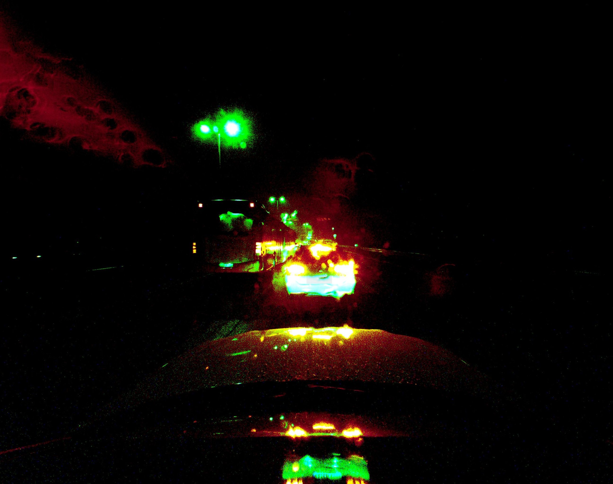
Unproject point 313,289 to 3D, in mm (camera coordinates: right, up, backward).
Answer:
(68, -1093, -5188)

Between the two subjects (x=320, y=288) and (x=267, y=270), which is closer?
(x=320, y=288)

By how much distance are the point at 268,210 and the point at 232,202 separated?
9.75ft

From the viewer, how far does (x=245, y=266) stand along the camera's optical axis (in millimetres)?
8254

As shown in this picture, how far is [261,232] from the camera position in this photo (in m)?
8.48

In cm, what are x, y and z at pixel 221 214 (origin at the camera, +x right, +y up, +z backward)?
(-321, 93, -827)

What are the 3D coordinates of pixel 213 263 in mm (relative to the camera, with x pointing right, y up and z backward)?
(-3512, -814, -8264)

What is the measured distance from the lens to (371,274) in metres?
10.5

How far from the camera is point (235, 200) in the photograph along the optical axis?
8.34 m

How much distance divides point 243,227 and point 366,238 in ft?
139

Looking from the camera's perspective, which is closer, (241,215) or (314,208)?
(314,208)

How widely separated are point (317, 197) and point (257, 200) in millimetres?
3790

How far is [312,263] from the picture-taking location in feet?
17.4

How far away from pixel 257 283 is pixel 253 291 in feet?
3.00

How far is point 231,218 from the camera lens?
8.28 metres

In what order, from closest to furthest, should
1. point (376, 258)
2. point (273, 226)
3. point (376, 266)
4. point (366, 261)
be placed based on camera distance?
1. point (273, 226)
2. point (376, 266)
3. point (366, 261)
4. point (376, 258)

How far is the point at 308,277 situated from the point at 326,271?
0.44 metres

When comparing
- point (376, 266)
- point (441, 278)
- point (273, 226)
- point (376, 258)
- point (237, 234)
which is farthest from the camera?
point (376, 258)

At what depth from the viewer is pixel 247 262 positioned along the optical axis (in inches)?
325

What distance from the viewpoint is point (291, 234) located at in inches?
842

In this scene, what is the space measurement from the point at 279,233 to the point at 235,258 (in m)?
5.80

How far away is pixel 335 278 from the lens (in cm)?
524

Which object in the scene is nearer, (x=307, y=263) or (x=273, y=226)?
(x=307, y=263)
